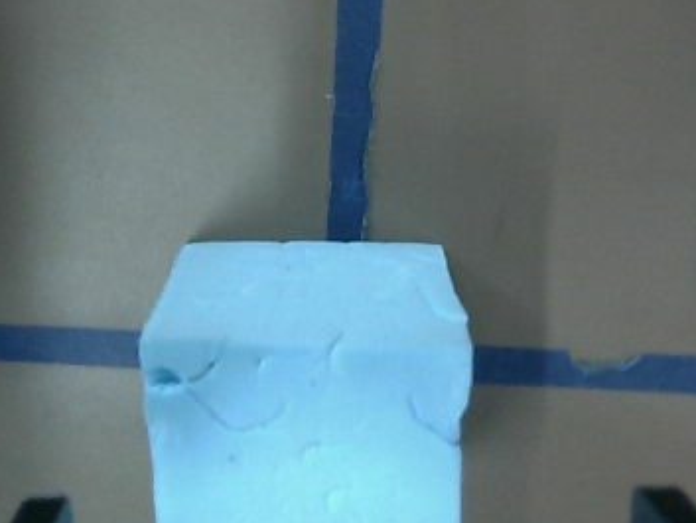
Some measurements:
- Relative to the camera, is pixel [184, 429] nearer than pixel [564, 22]? Format: JSON
- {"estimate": true}
- What's farther from the viewpoint: pixel [16, 180] or pixel [219, 342]? Format: JSON
- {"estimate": "pixel [16, 180]"}
- So how far away from us is pixel [56, 192] in this picture? Answer in centimeters. Format: JSON
- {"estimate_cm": 21.2}
- Range to pixel [292, 184]? Answer in centimeters. Format: JSON
- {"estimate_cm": 21.2}
- Please tell me the depth of pixel [480, 456] as seen from the camera. Answer in centimeters. Format: JSON
- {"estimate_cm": 23.5}
